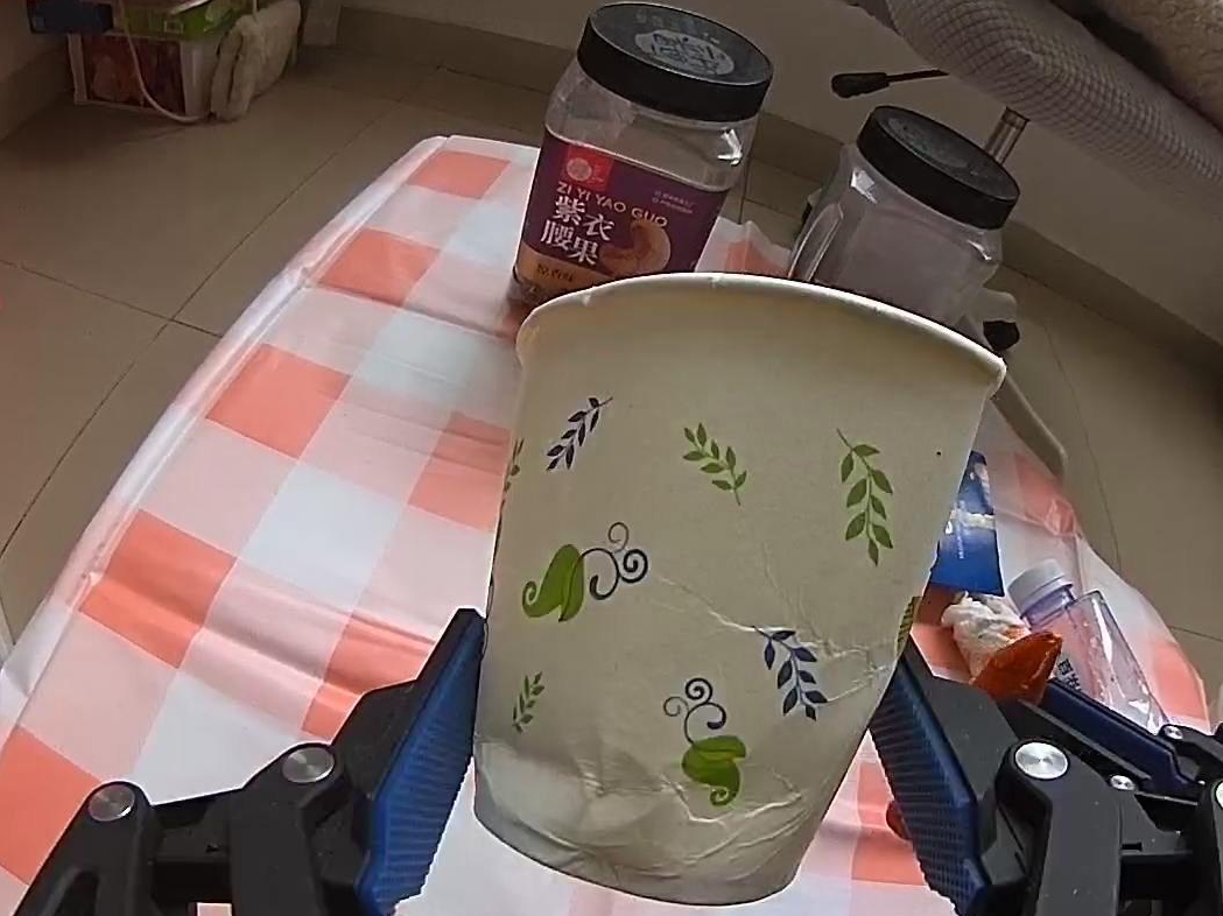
Question: Is it correct to say that the creased paper cup sits nearer to the camera than the bottle at pixel (1100, 663)?
Answer: Yes

Question: In the camera image, which one lacks the other on its right side: the creased paper cup or the bottle at pixel (1100, 663)?
Answer: The bottle

Question: Which way should the wrist shift in the image, right or left, to go from hovering above the creased paper cup to hovering above the bottle at pixel (1100, 663)?
Answer: Right

Question: Of the bottle at pixel (1100, 663) and the creased paper cup, is the creased paper cup the one that isn't nearer the camera?
Answer: No

